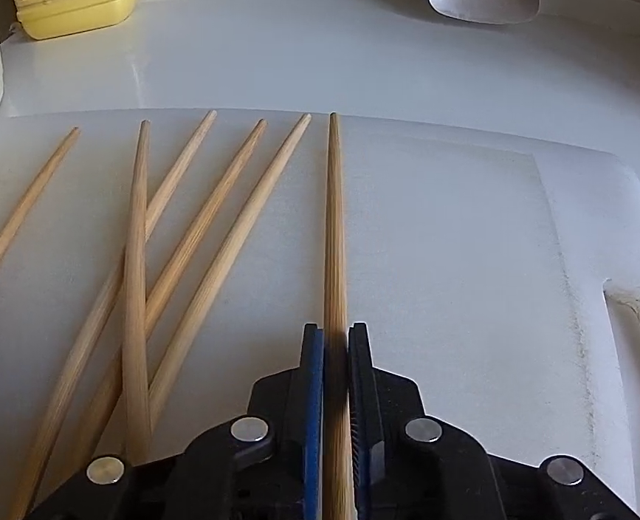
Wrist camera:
Q: distance from camera to the point at x=328, y=74?
A: 0.263 m
Q: Who's farther from the camera here, the point at x=570, y=259 or the point at x=85, y=60?
A: the point at x=85, y=60
Q: Which is nearer in depth, the point at x=112, y=133 or the point at x=77, y=282?
A: the point at x=77, y=282
Q: Calculate the distance from the point at x=85, y=60 to the point at x=112, y=133.
A: 0.160 m
Q: Give me the depth of the point at x=1, y=236.
A: 0.166 m
Q: Where along the depth axis is the point at x=599, y=467, counting from the camera?
A: 0.104 m
Q: What's the 3D distance the point at x=570, y=259 to the point at x=77, y=282?
A: 0.184 m
